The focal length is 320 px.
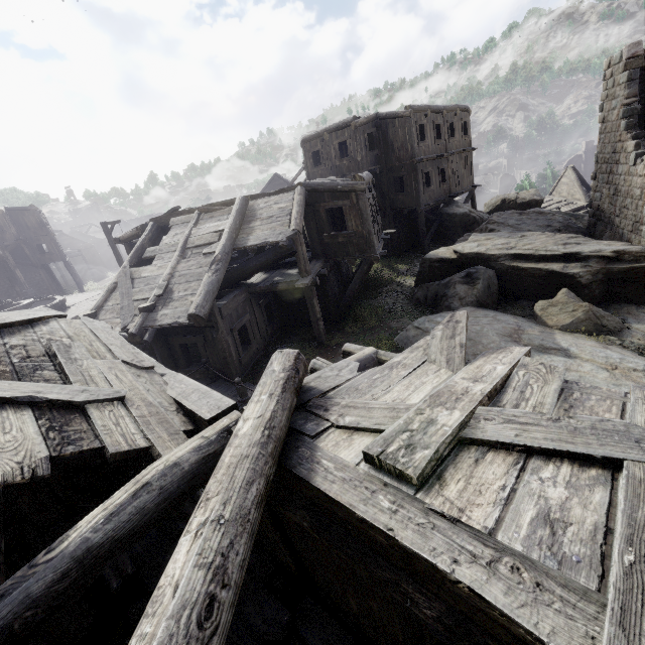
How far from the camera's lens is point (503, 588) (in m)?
1.73

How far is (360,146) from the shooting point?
63.5 ft

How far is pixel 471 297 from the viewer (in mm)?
11938

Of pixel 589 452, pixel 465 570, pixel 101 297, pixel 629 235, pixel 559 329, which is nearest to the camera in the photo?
pixel 465 570

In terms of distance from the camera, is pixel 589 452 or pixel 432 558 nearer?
pixel 432 558

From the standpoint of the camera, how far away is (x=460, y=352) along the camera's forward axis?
4289 millimetres

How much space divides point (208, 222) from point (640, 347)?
47.9 ft

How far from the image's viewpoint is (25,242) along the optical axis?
104 feet

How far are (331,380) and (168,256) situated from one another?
10.6m

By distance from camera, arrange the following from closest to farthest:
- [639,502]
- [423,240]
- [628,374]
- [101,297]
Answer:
[639,502] < [628,374] < [101,297] < [423,240]

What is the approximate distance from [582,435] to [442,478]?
3.97 ft

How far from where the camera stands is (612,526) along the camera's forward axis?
1.91 meters

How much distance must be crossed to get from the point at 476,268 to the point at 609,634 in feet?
40.9

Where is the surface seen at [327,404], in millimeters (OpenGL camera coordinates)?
(48, -875, -3438)

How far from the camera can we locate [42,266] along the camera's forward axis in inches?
1359

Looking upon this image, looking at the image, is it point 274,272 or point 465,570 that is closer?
point 465,570

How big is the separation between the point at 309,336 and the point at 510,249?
342 inches

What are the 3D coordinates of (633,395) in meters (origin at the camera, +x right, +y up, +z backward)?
(3.07, -0.72, -3.18)

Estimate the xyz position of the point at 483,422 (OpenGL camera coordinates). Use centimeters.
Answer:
(142, -88, -285)

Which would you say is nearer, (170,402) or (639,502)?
(639,502)

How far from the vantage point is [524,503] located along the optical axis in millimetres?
2115

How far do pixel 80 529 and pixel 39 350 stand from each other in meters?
3.10

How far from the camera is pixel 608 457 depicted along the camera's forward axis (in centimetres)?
235
